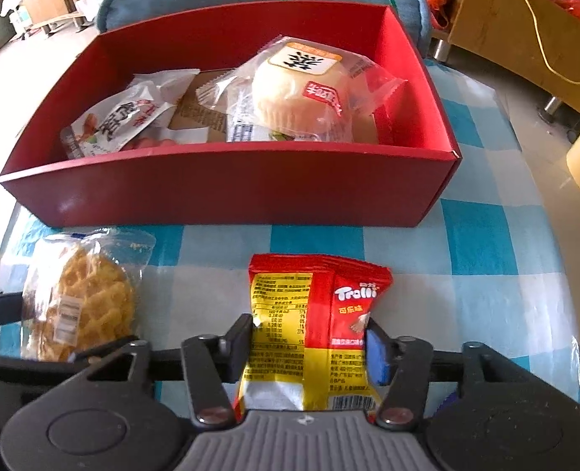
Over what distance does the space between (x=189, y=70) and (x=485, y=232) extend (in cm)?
26.2

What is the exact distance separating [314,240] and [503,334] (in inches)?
5.17

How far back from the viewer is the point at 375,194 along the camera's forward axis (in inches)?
6.00

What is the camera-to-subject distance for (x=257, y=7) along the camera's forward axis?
0.209 metres

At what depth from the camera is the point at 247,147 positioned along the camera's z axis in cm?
12.7

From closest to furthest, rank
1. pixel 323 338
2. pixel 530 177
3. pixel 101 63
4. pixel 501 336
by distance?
1. pixel 323 338
2. pixel 501 336
3. pixel 530 177
4. pixel 101 63

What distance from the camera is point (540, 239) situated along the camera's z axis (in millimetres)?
175

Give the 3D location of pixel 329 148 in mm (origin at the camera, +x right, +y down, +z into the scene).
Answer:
(16, -36, 126)

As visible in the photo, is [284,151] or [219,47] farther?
[219,47]

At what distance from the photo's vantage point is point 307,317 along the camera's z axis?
0.407 feet

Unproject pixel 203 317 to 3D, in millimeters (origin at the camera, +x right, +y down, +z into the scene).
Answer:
(-48, 44, 163)

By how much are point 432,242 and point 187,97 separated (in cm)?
22.7

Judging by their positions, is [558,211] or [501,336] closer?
[501,336]

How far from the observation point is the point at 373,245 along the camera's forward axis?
17.8 centimetres

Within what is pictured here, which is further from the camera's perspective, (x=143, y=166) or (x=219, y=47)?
(x=219, y=47)

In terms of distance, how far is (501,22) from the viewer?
443 millimetres

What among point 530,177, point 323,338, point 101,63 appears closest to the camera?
point 323,338

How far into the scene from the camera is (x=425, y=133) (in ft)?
0.496

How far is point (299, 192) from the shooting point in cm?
15.4

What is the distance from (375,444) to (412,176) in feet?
0.391

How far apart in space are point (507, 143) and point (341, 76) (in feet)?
0.570

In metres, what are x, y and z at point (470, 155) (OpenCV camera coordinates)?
(0.140, -0.065, 0.208)

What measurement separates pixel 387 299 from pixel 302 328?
0.064 metres
